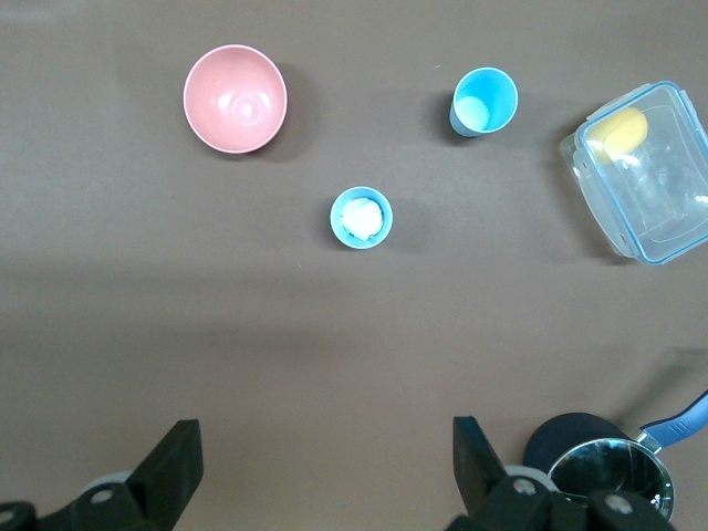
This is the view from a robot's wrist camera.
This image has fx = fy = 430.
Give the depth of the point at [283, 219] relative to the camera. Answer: about 612 mm
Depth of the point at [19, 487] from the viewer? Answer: about 673 mm
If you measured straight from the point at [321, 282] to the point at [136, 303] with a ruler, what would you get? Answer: about 278 mm
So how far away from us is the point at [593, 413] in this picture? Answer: about 626 mm
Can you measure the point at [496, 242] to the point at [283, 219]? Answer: about 303 mm
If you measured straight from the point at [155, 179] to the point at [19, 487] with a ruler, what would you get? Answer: about 536 mm
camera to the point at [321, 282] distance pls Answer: about 620 mm
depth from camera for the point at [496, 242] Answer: about 604 mm
